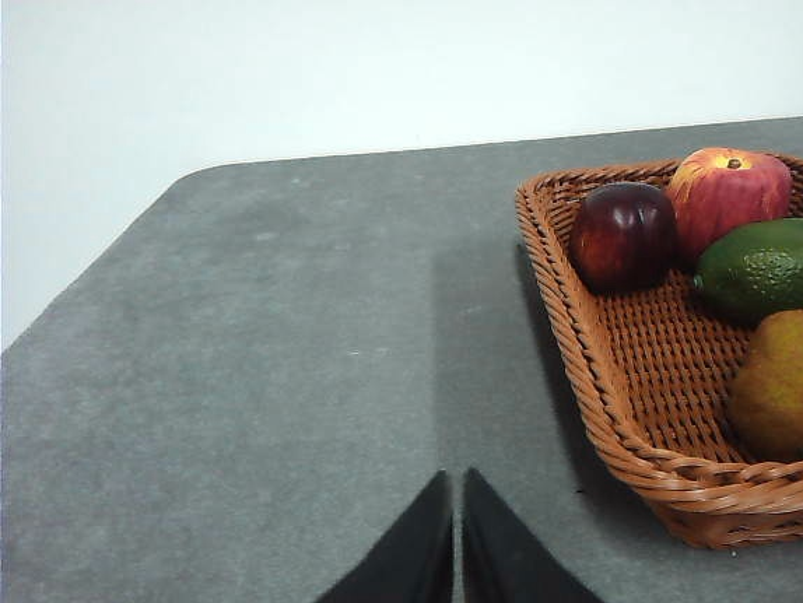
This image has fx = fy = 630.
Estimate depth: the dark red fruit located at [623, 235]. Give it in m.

about 0.354 meters

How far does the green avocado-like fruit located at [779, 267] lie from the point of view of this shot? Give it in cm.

about 31.8 centimeters

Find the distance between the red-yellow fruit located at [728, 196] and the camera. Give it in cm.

about 35.7 centimeters

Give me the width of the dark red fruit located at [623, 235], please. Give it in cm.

about 6.2 centimeters

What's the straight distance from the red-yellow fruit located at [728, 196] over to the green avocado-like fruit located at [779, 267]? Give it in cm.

about 6.0 centimeters

